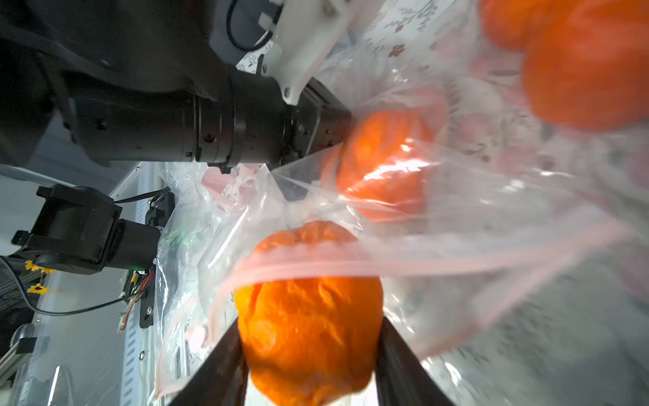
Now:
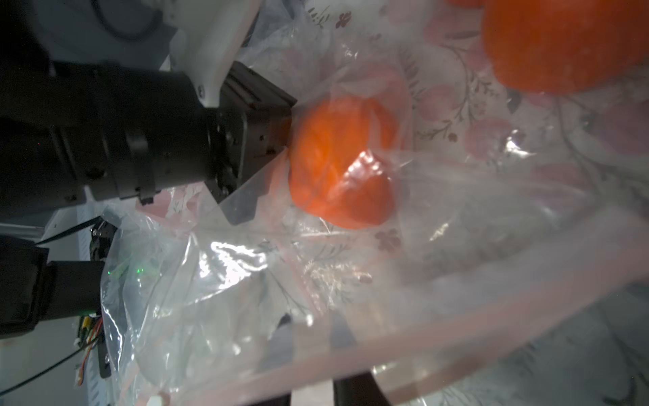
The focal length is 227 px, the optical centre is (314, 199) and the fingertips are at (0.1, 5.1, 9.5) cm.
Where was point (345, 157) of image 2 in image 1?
[390, 153]
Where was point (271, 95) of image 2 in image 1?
[335, 101]
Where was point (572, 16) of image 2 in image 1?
[596, 64]
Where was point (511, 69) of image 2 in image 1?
[543, 105]
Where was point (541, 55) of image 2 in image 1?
[569, 93]
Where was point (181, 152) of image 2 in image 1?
[263, 136]
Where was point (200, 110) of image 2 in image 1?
[282, 106]
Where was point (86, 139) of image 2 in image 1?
[210, 113]
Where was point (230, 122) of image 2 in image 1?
[304, 117]
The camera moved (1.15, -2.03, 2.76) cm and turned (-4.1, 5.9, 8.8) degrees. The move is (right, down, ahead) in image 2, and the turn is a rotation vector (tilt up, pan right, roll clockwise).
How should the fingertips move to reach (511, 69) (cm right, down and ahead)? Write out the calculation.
In image 1: (543, 105)
Lens distortion: small
Corrected for the turn = (543, 105) rotated by (4.1, -5.9, -8.8) degrees = (491, 64)
Shift in x = 491 - 511 = -20 px
Pixels from centre = 491 - 314 = 177 px
Depth = (focal length * move right - pixels from centre * move ahead) / shift = (227 * 1.15 - 177 * 2.76) / (-20) = (261.05 - 488.52) / (-20) = -227.47 / (-20) = 11.4 cm
Right of the camera ≈ 9.9 cm
Down from the camera ≈ -6.1 cm
From the fingertips = (right, down, depth) - fingertips = (9.9, -6.1, 11.4) - (0.1, 5.1, 9.5) = (9.8, -11.2, 1.9) cm
Would the fingertips close on that exact spot? no
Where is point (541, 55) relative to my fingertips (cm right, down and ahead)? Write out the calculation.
In image 1: (569, 93)
Lens distortion: small
Corrected for the turn = (569, 93) rotated by (4.1, -5.9, -8.8) degrees = (512, 50)
Shift in x = 512 - 541 = -29 px
Pixels from centre = 512 - 314 = 198 px
Depth = (focal length * move right - pixels from centre * move ahead) / shift = (227 * 1.15 - 198 * 2.76) / (-29) = (261.05 - 546.48) / (-29) = -285.43 / (-29) = 9.8 cm
Right of the camera ≈ 9.8 cm
Down from the camera ≈ -5.8 cm
From the fingertips = (right, down, depth) - fingertips = (9.8, -5.8, 9.8) - (0.1, 5.1, 9.5) = (9.7, -10.9, 0.3) cm
Would the fingertips close on that exact spot? no
